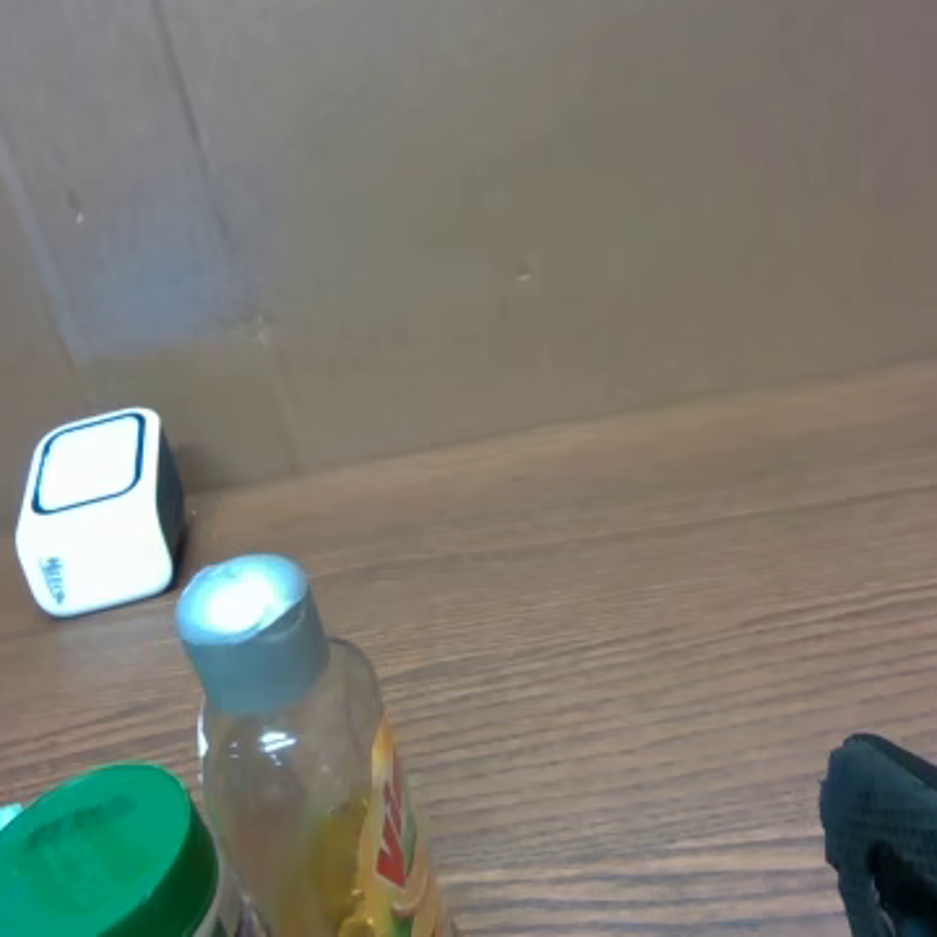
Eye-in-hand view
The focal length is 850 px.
Operator: Suppose the picture is reflected across a vertical line. Would the silver cap at <248, 615> then sit to the left or right of the green-lidded jar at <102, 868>?
Robot: left
Operator: In a y-up frame laid over the photo, is the y component of the offset vector from the silver cap at <248, 615> toward the green-lidded jar negative or positive?
Robot: negative
Operator: For a loop over y counting up from 0 in top-left-origin pixel coordinates, which is reached first, the silver cap at <248, 615> or the green-lidded jar?
Robot: the silver cap
Operator: If you push the silver cap at <248, 615> toward the centre of the photo, on which side of it are you, right or left?
Robot: left
